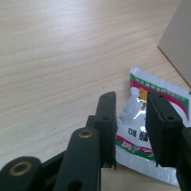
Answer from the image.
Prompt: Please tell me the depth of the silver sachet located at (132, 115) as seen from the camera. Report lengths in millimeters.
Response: The silver sachet located at (132, 115) sits about 110 millimeters away.

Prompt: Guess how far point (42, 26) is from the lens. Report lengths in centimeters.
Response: About 17.1 centimeters.

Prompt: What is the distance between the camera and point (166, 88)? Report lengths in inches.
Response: Point (166, 88) sits about 5.4 inches away.

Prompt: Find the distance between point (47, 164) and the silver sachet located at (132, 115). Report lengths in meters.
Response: Best guess: 0.062 meters.

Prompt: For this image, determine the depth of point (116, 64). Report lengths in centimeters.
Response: Roughly 16.0 centimeters.

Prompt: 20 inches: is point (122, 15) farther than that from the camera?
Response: No.

